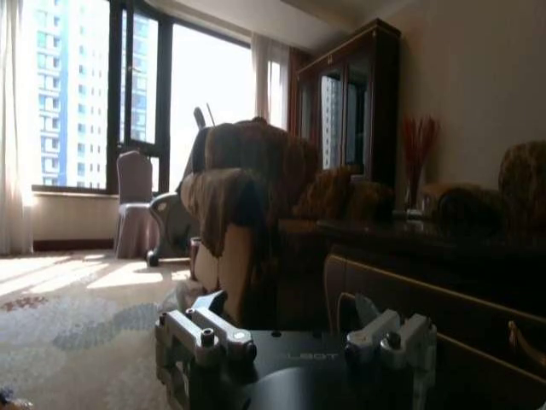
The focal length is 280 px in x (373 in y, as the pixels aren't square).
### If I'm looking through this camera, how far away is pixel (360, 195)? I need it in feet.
~5.9 ft

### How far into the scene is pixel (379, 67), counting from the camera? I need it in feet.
~9.9 ft

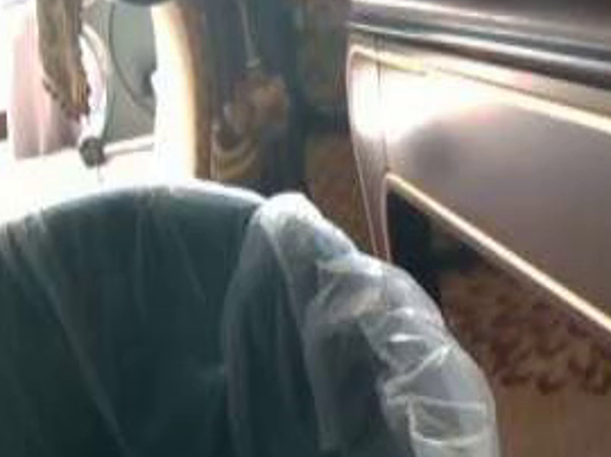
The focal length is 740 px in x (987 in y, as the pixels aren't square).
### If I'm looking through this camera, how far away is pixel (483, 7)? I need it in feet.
~1.7 ft

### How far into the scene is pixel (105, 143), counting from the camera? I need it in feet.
~9.4 ft

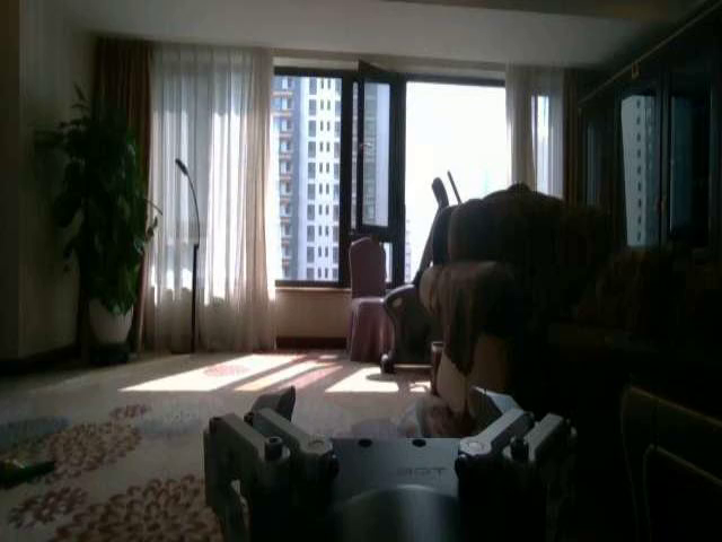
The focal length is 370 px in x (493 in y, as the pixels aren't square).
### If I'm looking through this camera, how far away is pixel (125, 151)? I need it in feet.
~9.8 ft

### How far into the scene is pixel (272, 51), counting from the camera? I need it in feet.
~12.4 ft

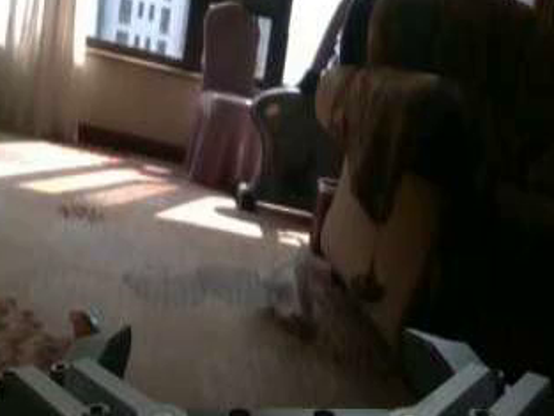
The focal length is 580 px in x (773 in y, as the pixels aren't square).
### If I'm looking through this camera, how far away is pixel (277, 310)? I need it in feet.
~6.3 ft

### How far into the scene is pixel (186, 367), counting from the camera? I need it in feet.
~4.7 ft

